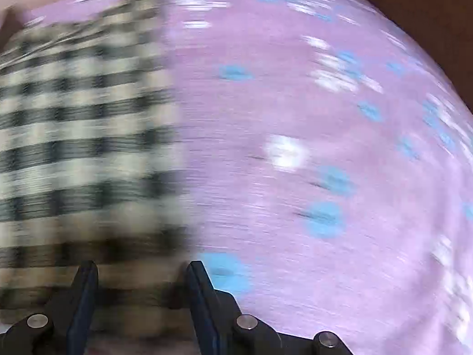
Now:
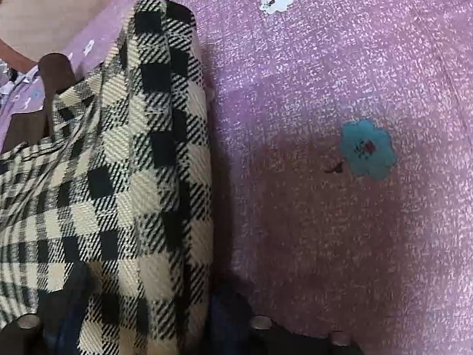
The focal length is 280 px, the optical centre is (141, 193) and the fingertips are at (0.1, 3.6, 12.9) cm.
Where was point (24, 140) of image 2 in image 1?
out of view
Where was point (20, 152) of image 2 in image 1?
out of view
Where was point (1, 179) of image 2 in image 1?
out of view
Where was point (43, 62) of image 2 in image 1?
[0, 13]
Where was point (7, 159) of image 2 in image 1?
out of view
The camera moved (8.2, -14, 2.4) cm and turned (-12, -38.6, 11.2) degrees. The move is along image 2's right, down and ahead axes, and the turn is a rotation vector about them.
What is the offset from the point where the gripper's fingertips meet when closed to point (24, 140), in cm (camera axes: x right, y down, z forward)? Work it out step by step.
In image 1: out of view, so can't triangulate
Depth ≈ 30.7 cm
Right of the camera ≈ -13.8 cm
Down from the camera ≈ -6.3 cm
Offset = (right, down, depth) - fingertips = (-13.8, -6.3, 30.7) - (0.1, 3.6, 12.9) = (-13.9, -9.9, 17.8) cm
Is that point where the fingertips would close? no
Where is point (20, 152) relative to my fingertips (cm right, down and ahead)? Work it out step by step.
In image 1: out of view, so can't triangulate
Depth ≈ 29.4 cm
Right of the camera ≈ -13.7 cm
Down from the camera ≈ -4.7 cm
Offset = (right, down, depth) - fingertips = (-13.7, -4.7, 29.4) - (0.1, 3.6, 12.9) = (-13.8, -8.3, 16.5) cm
Is that point where the fingertips would close? no
